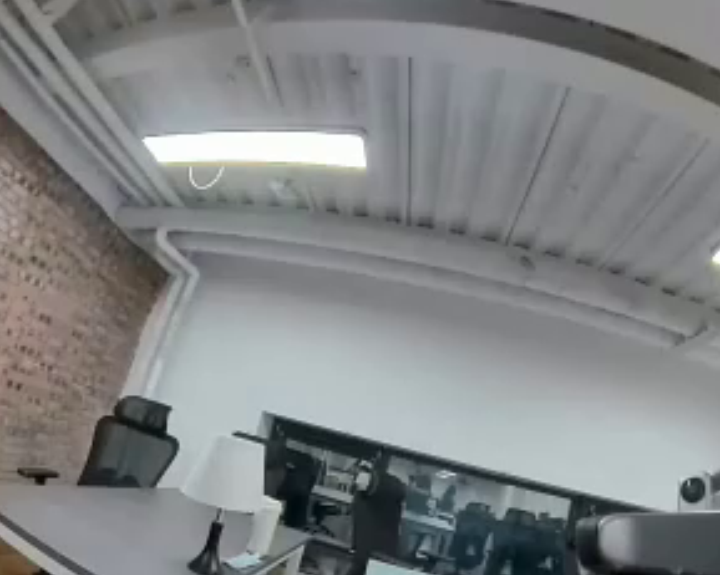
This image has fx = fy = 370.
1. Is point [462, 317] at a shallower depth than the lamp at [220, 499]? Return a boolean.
false
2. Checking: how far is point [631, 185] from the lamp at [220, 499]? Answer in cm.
249.0 cm
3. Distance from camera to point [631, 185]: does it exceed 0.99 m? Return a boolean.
true
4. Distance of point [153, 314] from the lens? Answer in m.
3.145 m
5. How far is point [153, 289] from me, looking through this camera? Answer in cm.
317.4 cm
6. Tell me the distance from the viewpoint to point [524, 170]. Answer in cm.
218.7 cm
